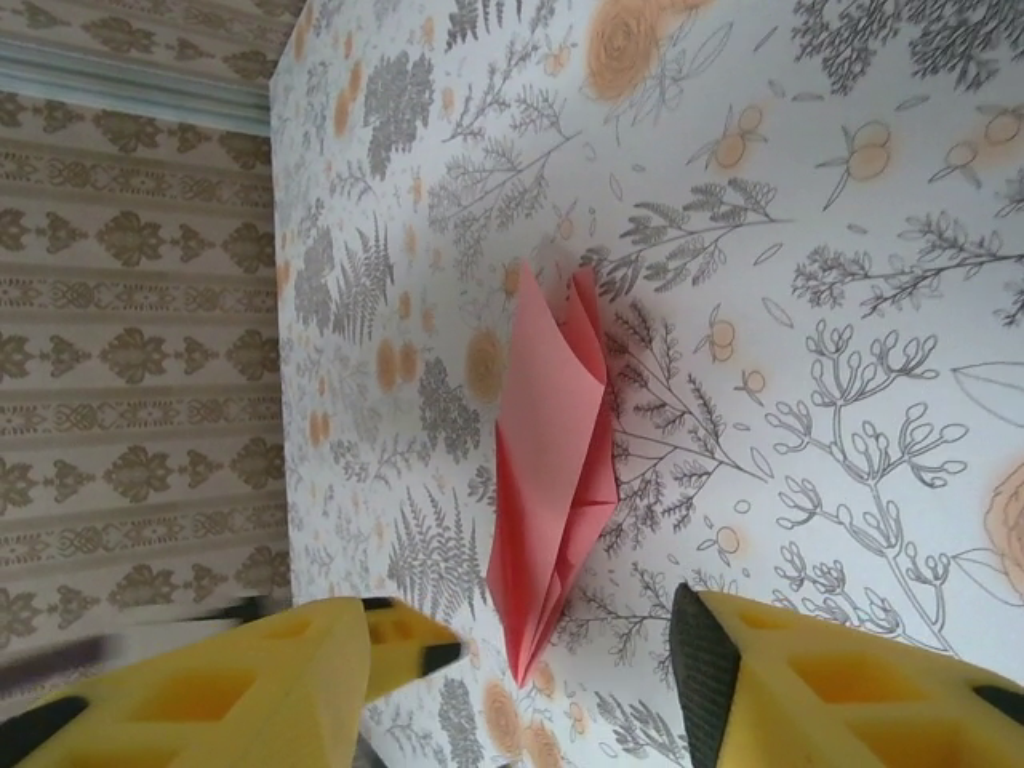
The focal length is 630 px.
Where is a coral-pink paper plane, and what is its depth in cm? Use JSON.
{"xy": [552, 482], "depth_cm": 27.1}
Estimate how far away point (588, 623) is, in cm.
27.6
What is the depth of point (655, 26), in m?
0.23
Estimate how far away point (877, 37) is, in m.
0.16
